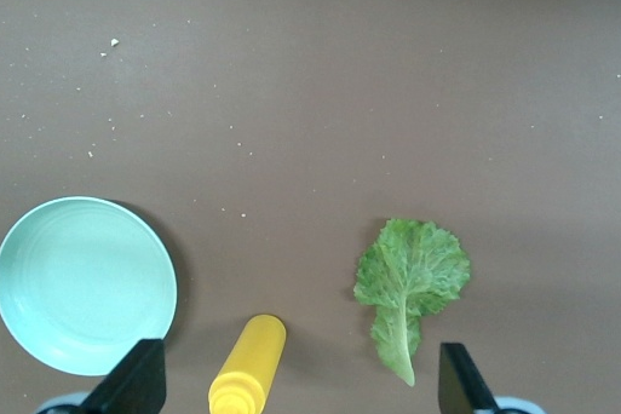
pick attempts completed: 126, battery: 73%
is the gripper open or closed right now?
it's open
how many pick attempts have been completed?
126 pick attempts have been completed.
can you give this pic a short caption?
lettuce, a yellow bottle and a plate on a brown table
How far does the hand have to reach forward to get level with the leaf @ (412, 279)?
Around 12.7 in to go.
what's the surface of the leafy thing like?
it's crinkly and veined, with a pale rib running down the middle.
